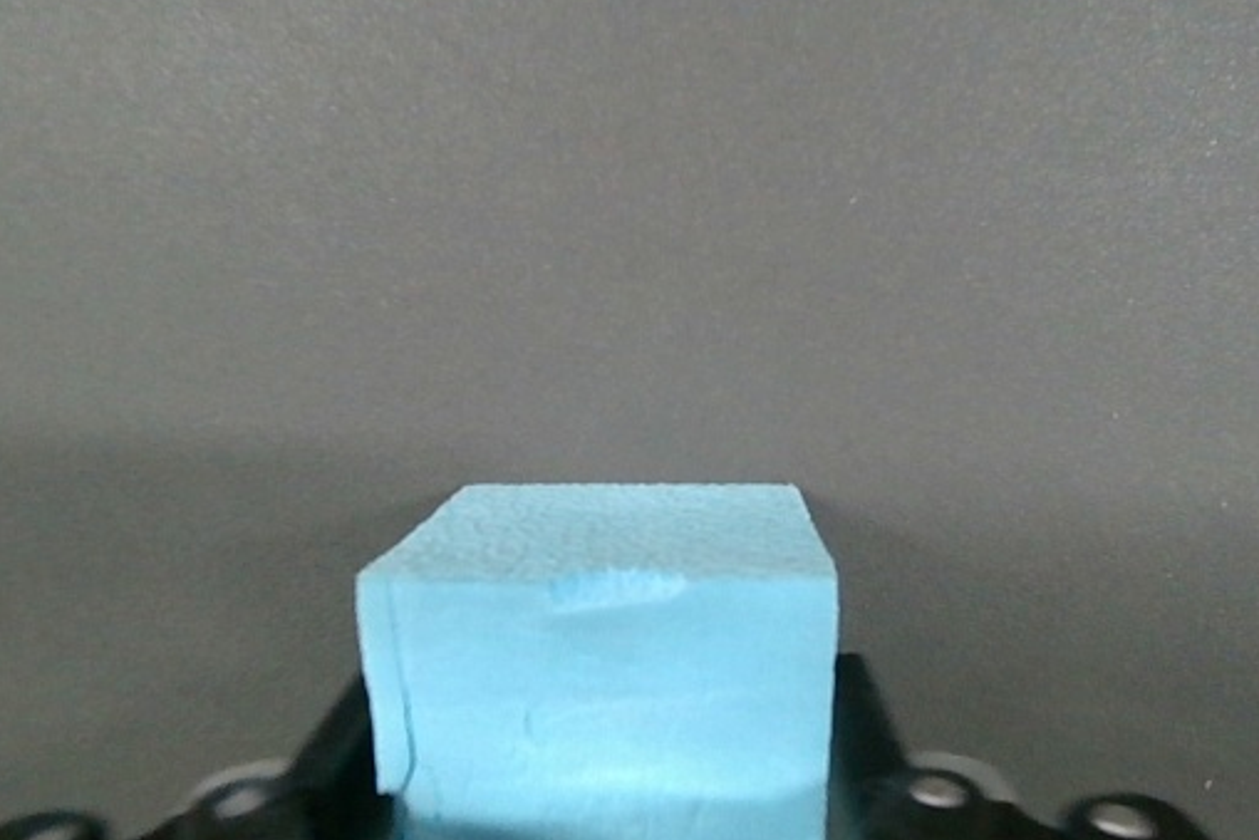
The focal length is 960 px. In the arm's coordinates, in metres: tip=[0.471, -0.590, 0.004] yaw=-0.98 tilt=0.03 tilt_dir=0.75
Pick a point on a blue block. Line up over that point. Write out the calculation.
Blue block: at (598, 660)
Spot straight below the gripper: (619, 738)
Gap right in the image ≈ 0.000 m
Gap up in the image ≈ 0.027 m
Image right, in the arm's axes = (cos(yaw), sin(yaw)) = (cos(-0.98), sin(-0.98)) = (0.557, -0.830)
Image up, in the arm's axes = (-sin(yaw), cos(yaw)) = (0.830, 0.557)
Move = gap right × image right + gap up × image up = 0.000 × (0.557, -0.830) + 0.027 × (0.830, 0.557) = (0.022, 0.015) m
Target = tip + move = (0.471, -0.590) + (0.022, 0.015) = (0.493, -0.575) m
Distance to move = √(0.022² + 0.015²) = 0.027 m
Lined up before moving (within 0.02 m)? 0.027 ≥ 0.02, so no
